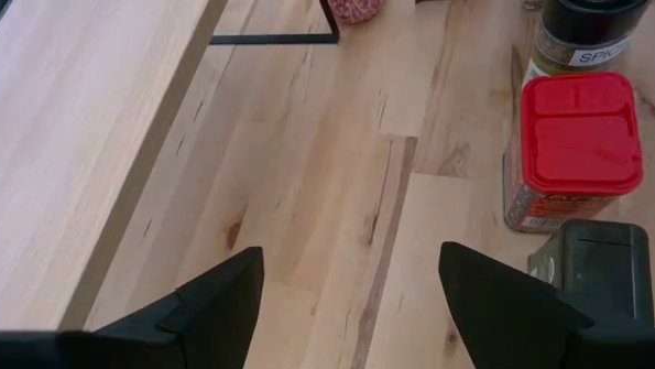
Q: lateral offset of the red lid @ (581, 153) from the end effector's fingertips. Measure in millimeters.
right: 112 millimeters
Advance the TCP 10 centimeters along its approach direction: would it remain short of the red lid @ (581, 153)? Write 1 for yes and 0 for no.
0
